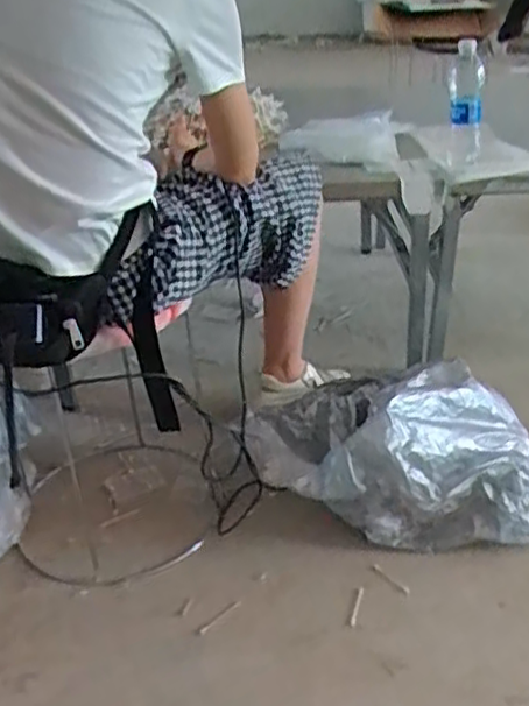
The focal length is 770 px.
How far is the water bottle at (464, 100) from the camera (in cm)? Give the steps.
Opposite edges: (466, 37), (466, 162)
True size ≈ 23.7 cm
Apparent size = 162 − 37 = 125 px
Depth = focal length × true size ÷ apparent size = 770 × 23.7 ÷ 125 = 146.0 cm
